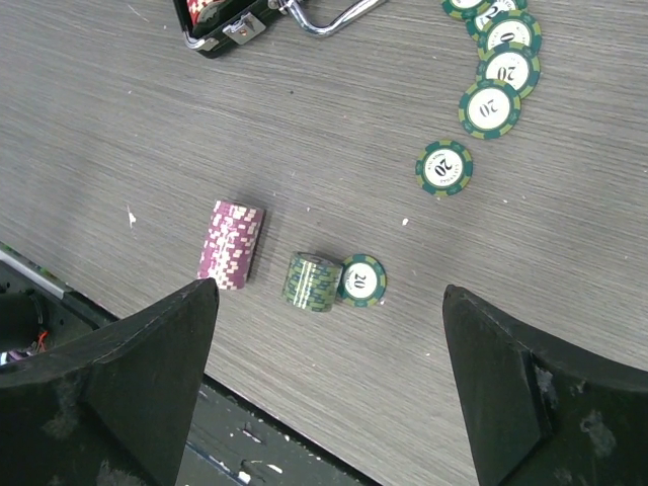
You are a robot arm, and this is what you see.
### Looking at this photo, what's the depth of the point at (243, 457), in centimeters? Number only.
37.8

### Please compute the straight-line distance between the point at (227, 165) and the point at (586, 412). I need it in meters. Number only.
0.363

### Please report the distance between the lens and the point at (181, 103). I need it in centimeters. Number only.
41.5

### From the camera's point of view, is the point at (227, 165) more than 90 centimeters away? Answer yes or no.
no

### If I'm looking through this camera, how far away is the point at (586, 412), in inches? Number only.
2.5

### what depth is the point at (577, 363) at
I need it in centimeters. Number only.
7.9

